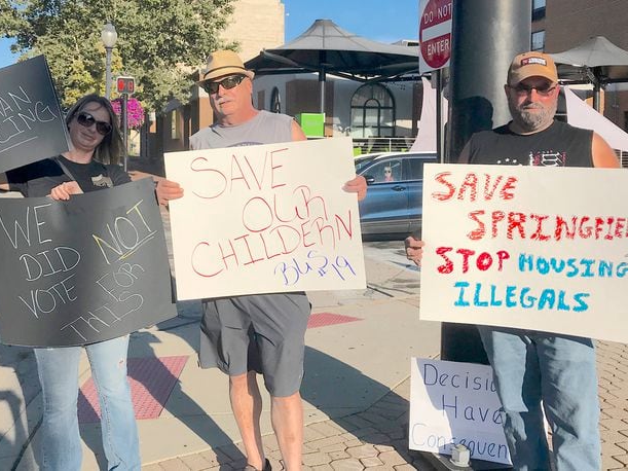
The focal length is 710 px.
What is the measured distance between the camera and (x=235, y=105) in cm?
311

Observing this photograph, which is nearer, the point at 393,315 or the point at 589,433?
the point at 589,433

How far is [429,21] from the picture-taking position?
531 cm

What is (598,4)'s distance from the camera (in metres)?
32.5

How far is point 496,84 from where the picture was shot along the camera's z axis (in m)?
3.46

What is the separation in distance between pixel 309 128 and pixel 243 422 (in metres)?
14.2

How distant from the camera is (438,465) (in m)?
3.44

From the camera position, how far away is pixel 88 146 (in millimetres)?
3071

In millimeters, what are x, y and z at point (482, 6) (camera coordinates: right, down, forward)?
(810, -1101, 3457)

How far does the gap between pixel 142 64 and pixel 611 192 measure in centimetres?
2769

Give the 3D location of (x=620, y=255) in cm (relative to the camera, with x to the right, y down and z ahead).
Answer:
(116, 8, 275)

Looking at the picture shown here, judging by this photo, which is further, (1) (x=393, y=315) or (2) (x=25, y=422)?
(1) (x=393, y=315)

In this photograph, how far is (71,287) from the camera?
290 cm

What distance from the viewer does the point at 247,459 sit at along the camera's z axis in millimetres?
3455

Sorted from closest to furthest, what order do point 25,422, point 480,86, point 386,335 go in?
point 480,86 → point 25,422 → point 386,335

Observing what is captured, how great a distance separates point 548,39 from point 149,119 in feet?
68.4

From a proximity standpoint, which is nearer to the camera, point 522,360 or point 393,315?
point 522,360

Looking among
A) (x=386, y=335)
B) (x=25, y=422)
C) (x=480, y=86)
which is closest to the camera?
(x=480, y=86)

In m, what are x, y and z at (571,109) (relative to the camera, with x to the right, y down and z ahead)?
(2.19, -1.07, 6.14)

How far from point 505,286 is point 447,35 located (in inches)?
104

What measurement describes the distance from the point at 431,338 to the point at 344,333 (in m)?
0.74

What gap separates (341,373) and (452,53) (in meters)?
2.44

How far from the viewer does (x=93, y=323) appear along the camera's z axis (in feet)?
9.54
